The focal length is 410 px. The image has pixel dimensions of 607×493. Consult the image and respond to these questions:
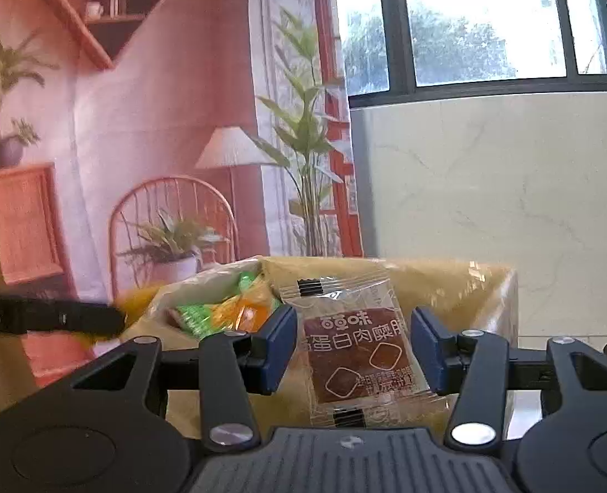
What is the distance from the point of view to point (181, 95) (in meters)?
1.128

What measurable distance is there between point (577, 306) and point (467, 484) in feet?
5.552

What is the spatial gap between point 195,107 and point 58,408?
3.988 feet

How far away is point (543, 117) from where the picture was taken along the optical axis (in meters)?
1.270

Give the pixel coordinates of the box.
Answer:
(487, 289)

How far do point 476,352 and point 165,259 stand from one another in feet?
3.865

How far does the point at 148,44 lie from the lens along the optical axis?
3.409ft

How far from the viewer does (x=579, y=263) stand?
1.319 m

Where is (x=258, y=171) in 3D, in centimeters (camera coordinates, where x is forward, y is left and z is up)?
(130.6, 14.8, 23.7)

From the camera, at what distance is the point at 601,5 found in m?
1.135

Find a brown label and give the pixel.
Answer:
[357,344]

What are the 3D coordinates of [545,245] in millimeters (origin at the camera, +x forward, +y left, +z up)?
(1379, -915, -10)

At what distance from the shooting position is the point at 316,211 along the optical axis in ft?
4.733

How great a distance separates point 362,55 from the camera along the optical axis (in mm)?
1727

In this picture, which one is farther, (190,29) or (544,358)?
(190,29)

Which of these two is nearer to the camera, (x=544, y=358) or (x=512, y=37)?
(x=544, y=358)

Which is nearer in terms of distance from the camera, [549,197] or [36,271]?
[36,271]

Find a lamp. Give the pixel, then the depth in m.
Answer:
(233,149), 1.246 m

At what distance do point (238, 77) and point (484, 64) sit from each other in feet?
3.300

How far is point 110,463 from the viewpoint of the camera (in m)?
0.050
